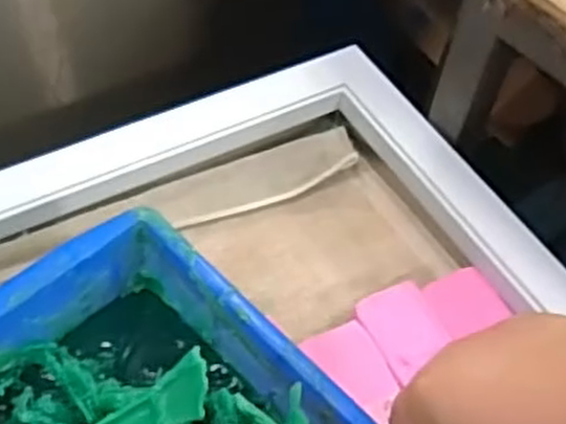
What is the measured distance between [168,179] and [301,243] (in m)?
0.106

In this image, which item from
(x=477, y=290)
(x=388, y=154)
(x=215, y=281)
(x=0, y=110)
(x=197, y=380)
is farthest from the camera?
(x=0, y=110)

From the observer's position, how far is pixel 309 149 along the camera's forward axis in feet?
1.959

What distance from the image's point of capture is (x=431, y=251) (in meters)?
0.557

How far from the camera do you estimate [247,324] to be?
412 millimetres

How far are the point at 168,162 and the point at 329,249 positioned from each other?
0.132 m

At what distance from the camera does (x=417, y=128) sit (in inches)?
22.36

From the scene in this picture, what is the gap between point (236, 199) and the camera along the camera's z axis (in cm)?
57.2

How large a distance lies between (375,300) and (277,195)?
0.120m

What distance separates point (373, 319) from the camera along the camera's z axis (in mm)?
495

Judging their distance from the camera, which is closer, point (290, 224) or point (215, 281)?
point (215, 281)

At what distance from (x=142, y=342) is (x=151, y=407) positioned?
0.087 metres

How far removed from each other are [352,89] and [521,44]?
0.484ft

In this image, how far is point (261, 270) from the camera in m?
0.533

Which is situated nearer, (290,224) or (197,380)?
(197,380)

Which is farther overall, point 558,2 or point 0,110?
point 0,110

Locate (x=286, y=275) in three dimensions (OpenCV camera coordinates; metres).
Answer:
(0.002, 0.042, 0.532)

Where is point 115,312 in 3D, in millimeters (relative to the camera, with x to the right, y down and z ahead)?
(-101, 60, 473)

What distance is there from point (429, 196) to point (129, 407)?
268mm

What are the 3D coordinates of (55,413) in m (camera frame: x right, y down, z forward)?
(-0.112, 0.098, 0.385)

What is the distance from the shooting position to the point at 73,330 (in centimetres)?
45.4

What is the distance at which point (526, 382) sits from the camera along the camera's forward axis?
0.304 meters

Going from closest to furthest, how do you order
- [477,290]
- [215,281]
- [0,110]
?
[215,281], [477,290], [0,110]
